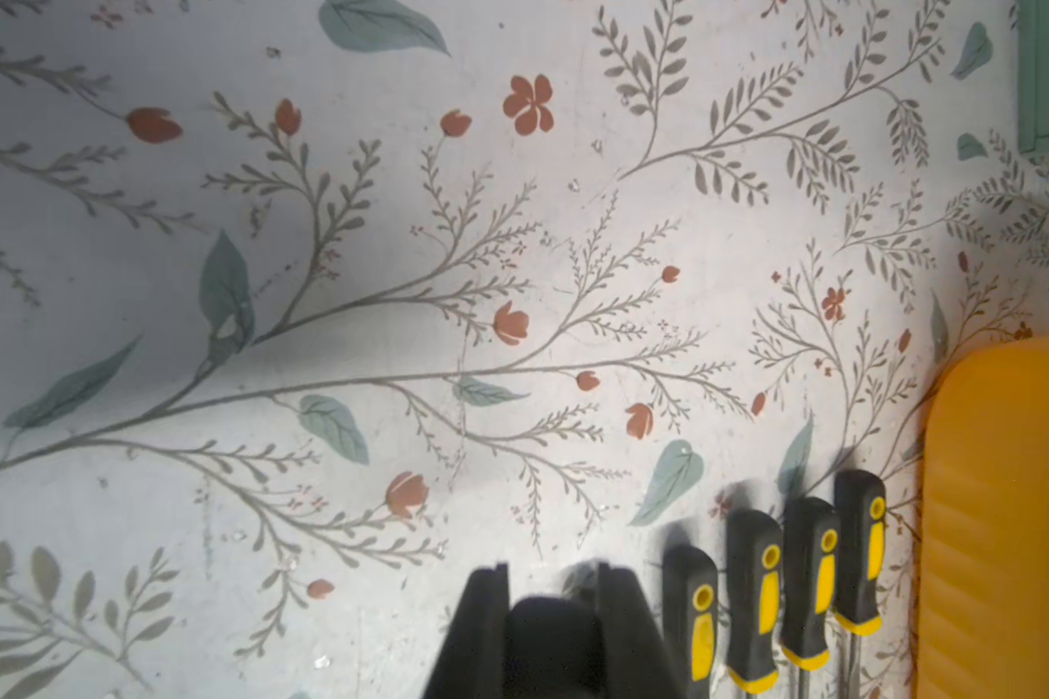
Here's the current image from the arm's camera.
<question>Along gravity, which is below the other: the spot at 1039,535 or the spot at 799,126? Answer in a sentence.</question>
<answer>The spot at 799,126 is lower.</answer>
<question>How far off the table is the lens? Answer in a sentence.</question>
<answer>The camera is at 14 centimeters.</answer>
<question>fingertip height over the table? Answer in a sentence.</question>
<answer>The drop is 6 centimeters.</answer>
